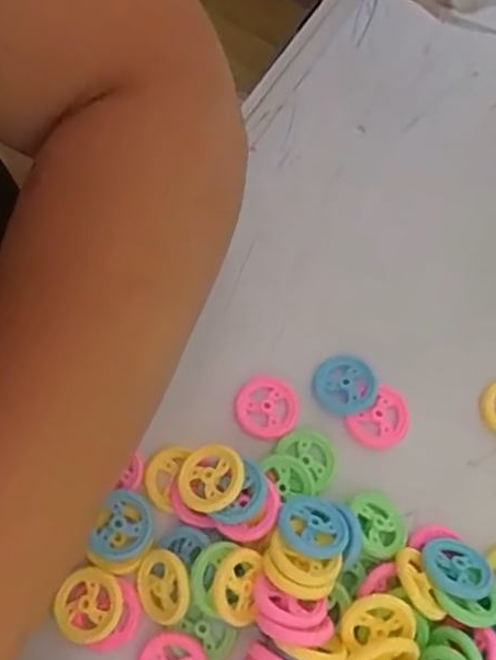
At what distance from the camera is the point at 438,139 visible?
1.280 feet

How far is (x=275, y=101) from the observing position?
39.5cm

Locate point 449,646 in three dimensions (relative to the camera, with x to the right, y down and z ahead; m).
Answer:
(0.080, 0.127, 0.269)

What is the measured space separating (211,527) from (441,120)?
26.3cm

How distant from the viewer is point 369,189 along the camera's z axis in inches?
15.50

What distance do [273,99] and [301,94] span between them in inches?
0.65

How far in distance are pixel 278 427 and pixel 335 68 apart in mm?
211

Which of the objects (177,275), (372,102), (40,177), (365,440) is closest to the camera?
(40,177)

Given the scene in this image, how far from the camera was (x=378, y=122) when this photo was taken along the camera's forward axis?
15.22 inches

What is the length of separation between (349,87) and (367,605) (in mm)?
275

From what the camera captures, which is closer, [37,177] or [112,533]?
[37,177]

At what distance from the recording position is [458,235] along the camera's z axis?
391 mm

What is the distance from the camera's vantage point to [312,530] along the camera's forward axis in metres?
0.278

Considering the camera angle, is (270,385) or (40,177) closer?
(40,177)

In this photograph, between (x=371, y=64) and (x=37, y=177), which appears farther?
(x=371, y=64)

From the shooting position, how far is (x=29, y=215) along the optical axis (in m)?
0.234

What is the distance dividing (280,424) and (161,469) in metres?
0.059

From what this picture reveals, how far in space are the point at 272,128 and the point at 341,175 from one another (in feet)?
0.161

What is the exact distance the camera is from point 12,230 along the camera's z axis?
0.775 feet

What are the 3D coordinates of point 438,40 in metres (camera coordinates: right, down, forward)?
(0.111, -0.170, 0.407)

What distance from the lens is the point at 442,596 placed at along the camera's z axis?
0.908 ft

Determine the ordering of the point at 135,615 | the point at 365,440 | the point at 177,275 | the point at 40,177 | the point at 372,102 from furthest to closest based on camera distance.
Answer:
the point at 372,102
the point at 365,440
the point at 135,615
the point at 177,275
the point at 40,177

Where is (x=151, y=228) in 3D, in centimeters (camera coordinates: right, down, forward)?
(-3.5, -3.7, 24.3)
